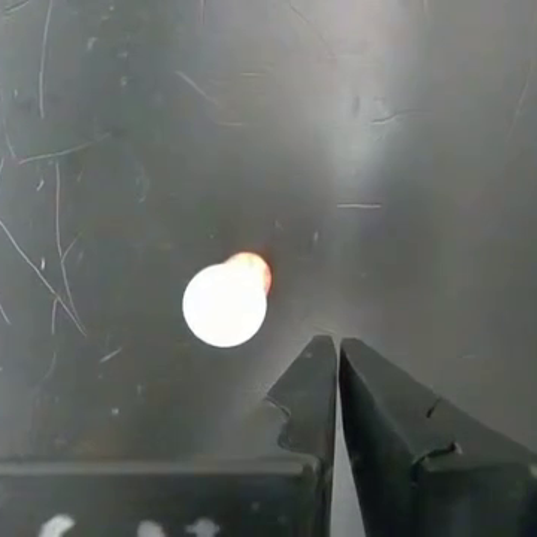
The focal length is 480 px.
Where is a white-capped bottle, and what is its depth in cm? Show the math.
Pixel: (223, 303)
Opposite edges: (214, 264), (248, 339)
Size in the image = √((248 − 214)² + (339 − 264)²) = 82 px
Real size ≈ 2.8 cm
Depth = focal length × real size / size in the image = 480 × 2.8 / 82 = 16.4 cm
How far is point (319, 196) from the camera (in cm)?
21.4
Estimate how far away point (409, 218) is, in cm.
21.6
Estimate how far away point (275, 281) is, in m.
0.221
